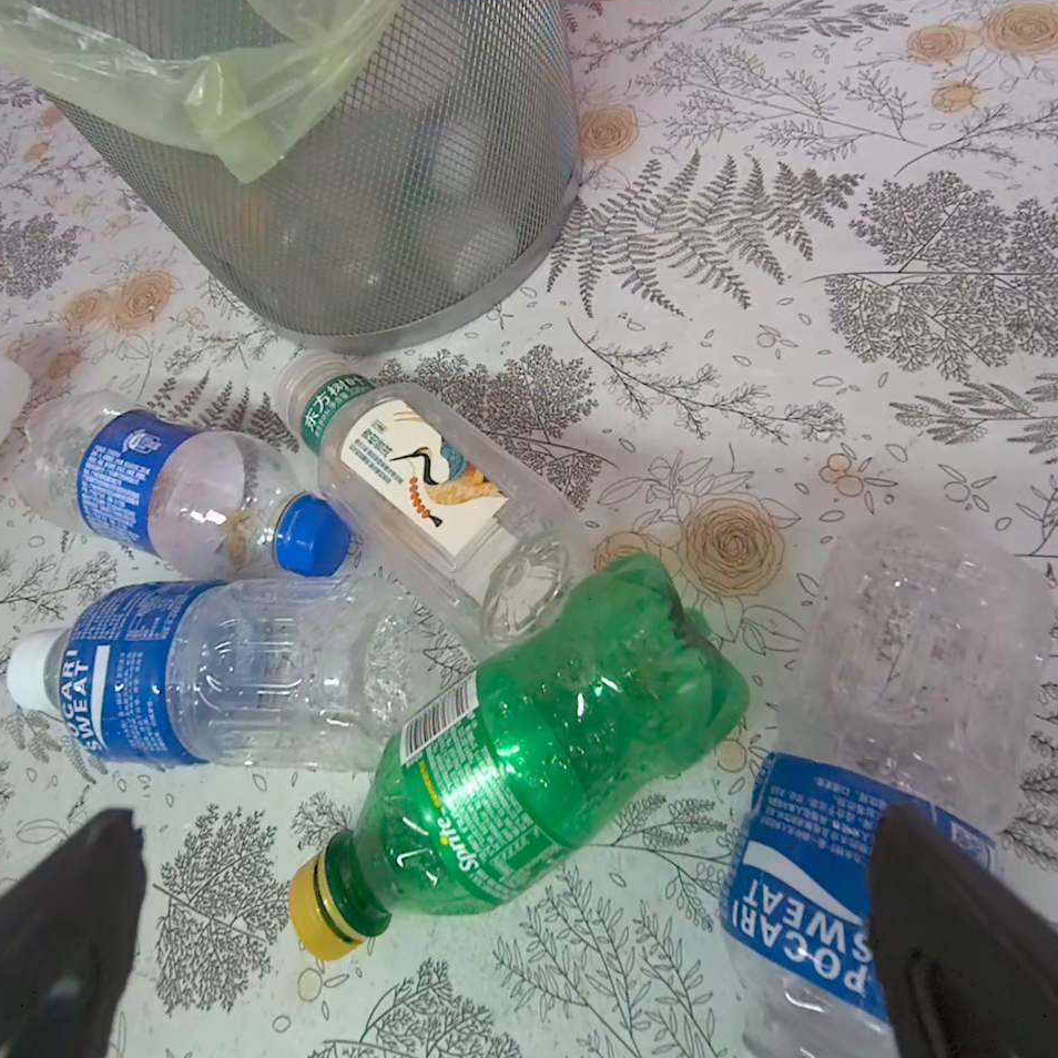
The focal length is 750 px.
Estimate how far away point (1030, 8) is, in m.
0.384
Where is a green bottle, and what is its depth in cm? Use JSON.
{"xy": [610, 702], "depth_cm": 21.5}
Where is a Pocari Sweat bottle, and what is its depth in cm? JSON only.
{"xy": [906, 577], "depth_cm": 27.1}
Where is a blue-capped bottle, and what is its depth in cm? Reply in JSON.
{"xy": [189, 494], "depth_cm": 30.7}
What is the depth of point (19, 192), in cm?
54.5
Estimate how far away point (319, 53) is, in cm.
23.1
